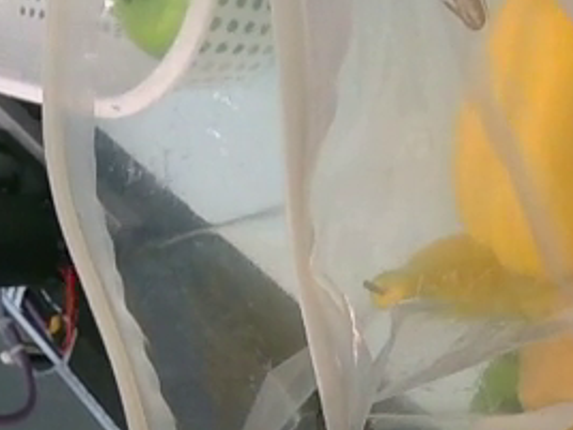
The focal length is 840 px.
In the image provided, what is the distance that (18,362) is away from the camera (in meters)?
0.621

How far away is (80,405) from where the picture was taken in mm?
578

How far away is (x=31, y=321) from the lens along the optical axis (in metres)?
0.602

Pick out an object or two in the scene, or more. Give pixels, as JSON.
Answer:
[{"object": "food", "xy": [571, 93]}]

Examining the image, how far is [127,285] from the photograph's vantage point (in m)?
0.526

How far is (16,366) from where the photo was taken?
63.1cm
